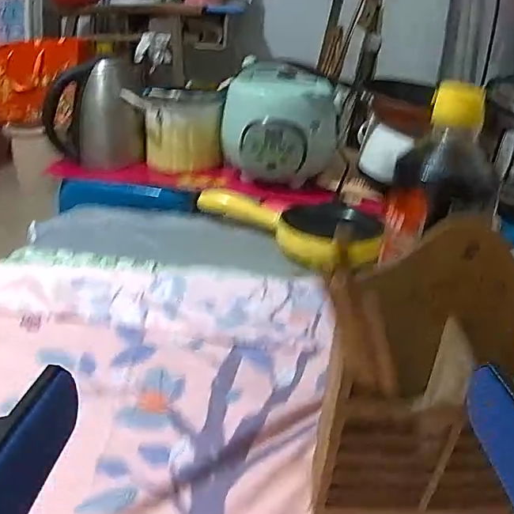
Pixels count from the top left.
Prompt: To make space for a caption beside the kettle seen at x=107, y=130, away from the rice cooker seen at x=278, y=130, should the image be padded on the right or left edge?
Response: left

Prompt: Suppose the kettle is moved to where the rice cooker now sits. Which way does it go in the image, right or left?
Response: right

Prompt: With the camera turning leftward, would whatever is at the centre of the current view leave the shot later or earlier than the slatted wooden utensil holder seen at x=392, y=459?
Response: later

